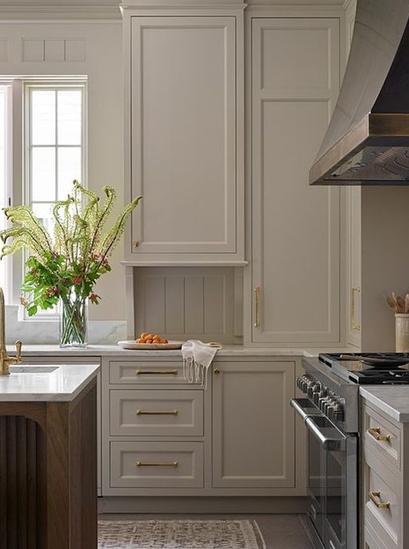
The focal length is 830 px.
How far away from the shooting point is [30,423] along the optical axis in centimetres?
293

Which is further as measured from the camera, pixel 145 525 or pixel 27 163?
pixel 27 163

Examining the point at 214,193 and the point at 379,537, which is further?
the point at 214,193

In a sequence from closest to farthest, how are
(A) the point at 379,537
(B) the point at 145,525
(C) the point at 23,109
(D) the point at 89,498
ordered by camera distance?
(A) the point at 379,537
(D) the point at 89,498
(B) the point at 145,525
(C) the point at 23,109

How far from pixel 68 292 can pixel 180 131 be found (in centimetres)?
110

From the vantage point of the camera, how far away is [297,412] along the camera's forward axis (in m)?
4.34

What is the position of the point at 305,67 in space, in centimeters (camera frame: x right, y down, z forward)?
(56, -116, 471)

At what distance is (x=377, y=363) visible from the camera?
11.5 ft

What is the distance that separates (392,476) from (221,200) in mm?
2443

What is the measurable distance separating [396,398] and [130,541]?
6.04ft

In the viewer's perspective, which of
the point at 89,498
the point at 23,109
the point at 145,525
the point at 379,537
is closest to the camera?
the point at 379,537

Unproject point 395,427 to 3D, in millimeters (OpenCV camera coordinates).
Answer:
(575, 461, 2488)

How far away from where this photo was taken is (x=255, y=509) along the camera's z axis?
451 centimetres

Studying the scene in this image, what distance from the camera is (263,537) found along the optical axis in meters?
4.05

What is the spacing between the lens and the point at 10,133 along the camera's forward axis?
16.7 feet

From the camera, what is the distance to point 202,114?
4.69 meters

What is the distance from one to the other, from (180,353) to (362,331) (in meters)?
0.97

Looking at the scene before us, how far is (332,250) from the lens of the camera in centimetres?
467

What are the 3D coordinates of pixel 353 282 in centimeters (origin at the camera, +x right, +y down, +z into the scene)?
(80, 4, 449)

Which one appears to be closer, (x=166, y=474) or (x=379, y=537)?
(x=379, y=537)

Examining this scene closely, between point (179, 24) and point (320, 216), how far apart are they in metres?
1.32

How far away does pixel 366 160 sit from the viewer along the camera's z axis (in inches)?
136

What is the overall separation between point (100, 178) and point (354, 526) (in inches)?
111
